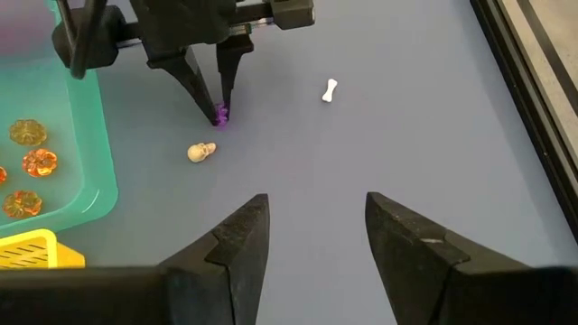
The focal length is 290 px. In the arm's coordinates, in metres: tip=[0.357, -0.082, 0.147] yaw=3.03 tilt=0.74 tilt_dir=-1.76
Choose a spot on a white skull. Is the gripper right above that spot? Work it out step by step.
White skull: at (200, 152)
Going straight down, the gripper lands at: (287, 250)
Offset right in the image ≈ -0.077 m
Offset up in the image ≈ 0.081 m
Image right, in the arm's axes = (cos(yaw), sin(yaw)) = (cos(3.03), sin(3.03)) = (-0.994, 0.111)
Image up, in the arm's axes = (-sin(yaw), cos(yaw)) = (-0.111, -0.994)
Move = offset right · image right + offset up · image up = -0.077 · (-0.994, 0.111) + 0.081 · (-0.111, -0.994) = (0.068, -0.089) m
Target = tip + move = (0.357, -0.082) + (0.068, -0.089) = (0.425, -0.171) m
Length of the move = √(0.068² + (-0.089)²) = 0.112 m
Lined up (within 0.02 m)? 0.112 ≥ 0.02, so no
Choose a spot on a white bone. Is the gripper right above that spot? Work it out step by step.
White bone: at (331, 84)
Going straight down, the gripper lands at: (287, 250)
Offset right in the image ≈ 0.043 m
Offset up in the image ≈ 0.161 m
Image right, in the arm's axes = (cos(yaw), sin(yaw)) = (cos(3.03), sin(3.03)) = (-0.994, 0.111)
Image up, in the arm's axes = (-sin(yaw), cos(yaw)) = (-0.111, -0.994)
Move = offset right · image right + offset up · image up = 0.043 · (-0.994, 0.111) + 0.161 · (-0.111, -0.994) = (-0.061, -0.155) m
Target = tip + move = (0.357, -0.082) + (-0.061, -0.155) = (0.296, -0.237) m
Length of the move = √((-0.061)² + (-0.155)²) = 0.167 m
Lined up (within 0.02 m)? 0.167 ≥ 0.02, so no
